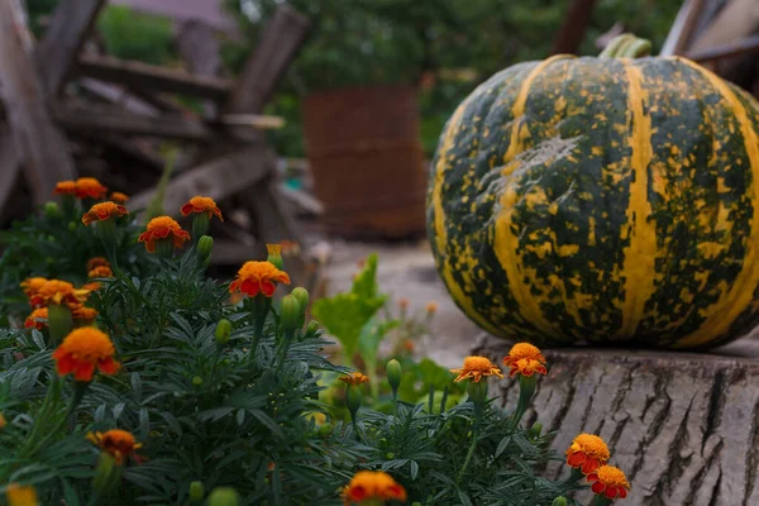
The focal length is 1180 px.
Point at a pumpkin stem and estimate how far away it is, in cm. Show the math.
Pixel: (626, 47)
Endpoints: (598, 55), (652, 46)
Size in the image = √((652 - 598)² + (55 - 46)²) = 55 px
True size ≈ 5.5 cm
Distance = focal length · true size / size in the image = 1180 · 5.5 / 55 = 118.0 cm
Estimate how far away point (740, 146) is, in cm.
107.6
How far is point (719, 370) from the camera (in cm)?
103.9
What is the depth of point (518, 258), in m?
1.09
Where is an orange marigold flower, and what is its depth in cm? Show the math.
Pixel: (85, 354)
Endpoints: (53, 356), (114, 353)
Size in the image = √((114 - 53)² + (356 - 353)²) = 61 px
True size ≈ 3.9 cm
Distance = focal length · true size / size in the image = 1180 · 3.9 / 61 = 75.4 cm
